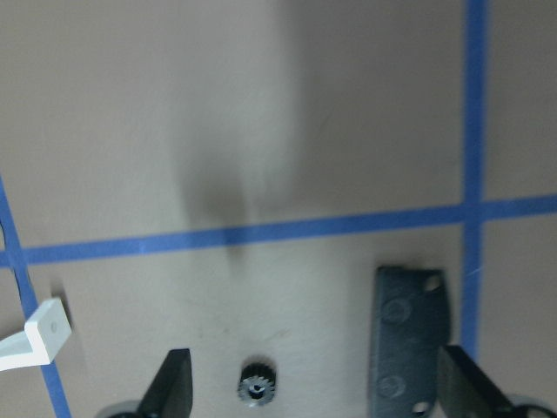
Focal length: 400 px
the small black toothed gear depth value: 0.222 meters
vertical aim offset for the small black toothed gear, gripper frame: 0.042 meters down
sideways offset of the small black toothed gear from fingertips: 0.025 meters to the left
